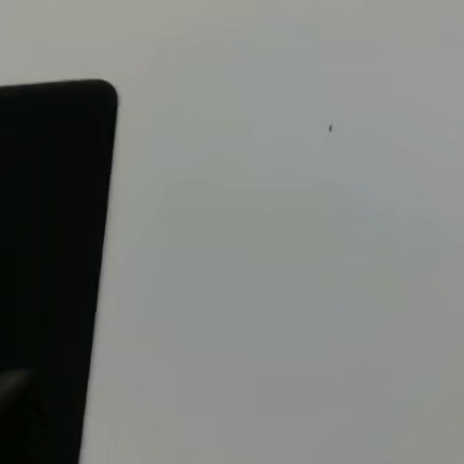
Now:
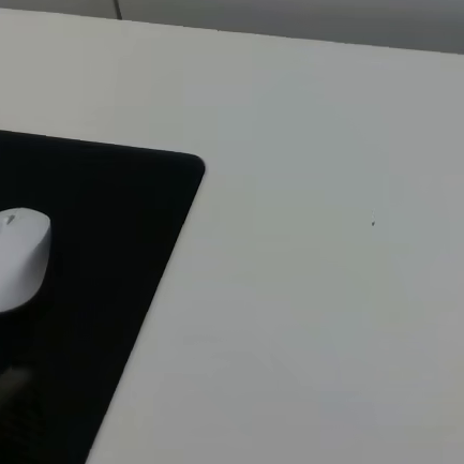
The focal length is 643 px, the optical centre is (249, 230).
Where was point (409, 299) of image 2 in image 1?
[388, 235]
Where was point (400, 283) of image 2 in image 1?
[374, 217]
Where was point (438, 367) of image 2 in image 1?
[433, 313]
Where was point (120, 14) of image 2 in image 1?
out of view
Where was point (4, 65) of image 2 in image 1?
out of view
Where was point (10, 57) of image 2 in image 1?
out of view
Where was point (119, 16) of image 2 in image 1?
out of view
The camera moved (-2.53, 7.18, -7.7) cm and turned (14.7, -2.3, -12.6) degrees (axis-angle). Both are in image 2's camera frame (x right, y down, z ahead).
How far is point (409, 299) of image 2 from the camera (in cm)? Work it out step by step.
Match in image 1: (388, 235)
Lens distortion: small
Without the rotation = (388, 235) rotated by (-14.7, 2.3, 12.6) degrees = (398, 439)
Parallax in y = 439 - 299 = 140 px
Pixels from centre = 439 - 230 = 209 px
Depth = (focal length · move down - pixels from centre · move ahead) / parallax = (643 · 7.18 - 209 · (-7.7)) / 140 = (4616.74 - (-1609.3)) / 140 = 6226.04 / 140 = 44.5 cm
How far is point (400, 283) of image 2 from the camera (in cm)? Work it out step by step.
Match in image 1: (374, 217)
Lens distortion: small
Without the rotation = (374, 217) rotated by (-14.7, 2.3, 12.6) degrees = (387, 416)
Parallax in y = 416 - 283 = 133 px
Pixels from centre = 416 - 230 = 186 px
Depth = (focal length · move down - pixels from centre · move ahead) / parallax = (643 · 7.18 - 186 · (-7.7)) / 133 = (4616.74 - (-1432.2)) / 133 = 6048.94 / 133 = 45.5 cm
